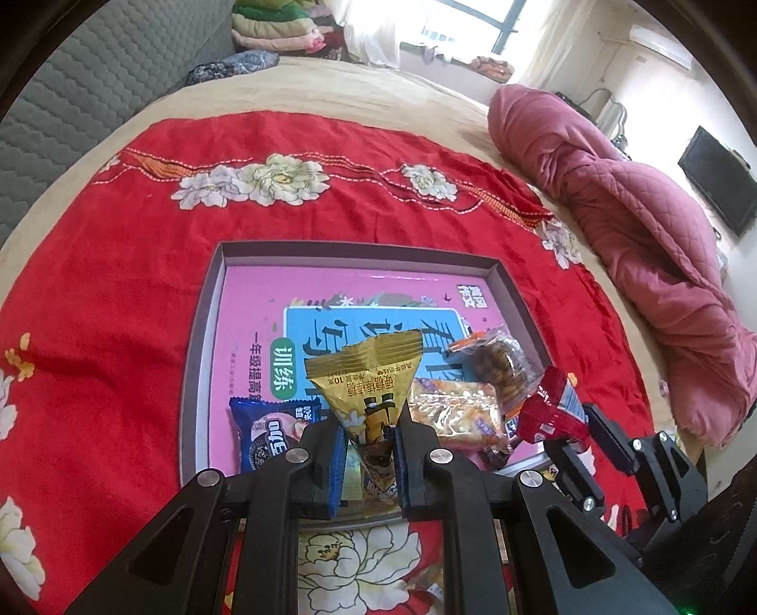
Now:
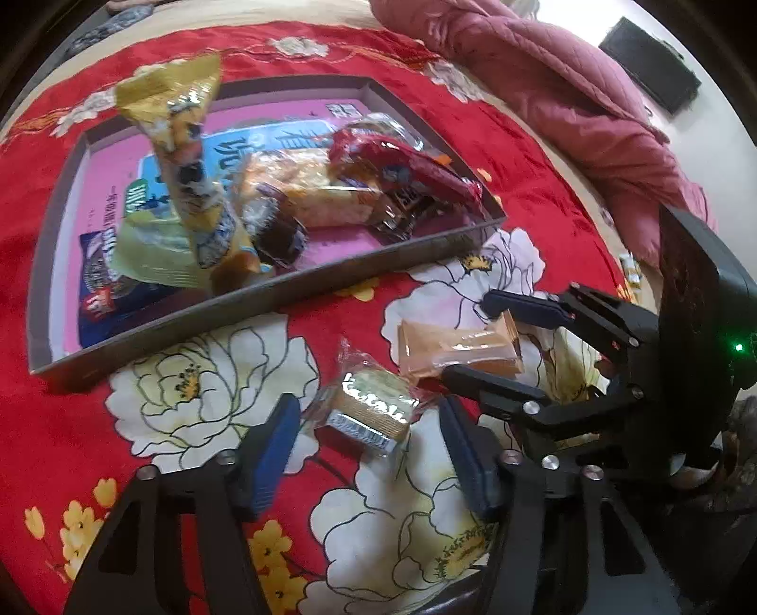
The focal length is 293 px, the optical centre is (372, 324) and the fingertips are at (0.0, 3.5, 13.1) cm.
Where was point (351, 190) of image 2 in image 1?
[483, 435]
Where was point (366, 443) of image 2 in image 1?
[439, 599]
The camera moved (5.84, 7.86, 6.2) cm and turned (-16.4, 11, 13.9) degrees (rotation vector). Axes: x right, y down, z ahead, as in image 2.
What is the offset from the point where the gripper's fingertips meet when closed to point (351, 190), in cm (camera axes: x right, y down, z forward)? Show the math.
In image 1: (483, 435)
Lens distortion: too large to triangulate
Depth ≈ 14.6 cm
Right of the camera ≈ -1.1 cm
Down from the camera ≈ -7.2 cm
Offset = (right, down, depth) − fingertips = (-1.1, -7.2, 14.6) − (0.0, 3.5, 13.1) = (-1.1, -10.7, 1.5) cm
If I closed now, would that point be between the fingertips? no
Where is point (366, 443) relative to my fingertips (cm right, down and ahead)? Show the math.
In image 1: (439, 599)
Lens distortion: too large to triangulate
Depth ≈ 11.8 cm
Right of the camera ≈ -0.3 cm
Down from the camera ≈ 5.1 cm
Offset = (right, down, depth) − fingertips = (-0.3, 5.1, 11.8) − (0.0, 3.5, 13.1) = (-0.3, 1.6, -1.3) cm
If I closed now, would that point be between the fingertips? maybe
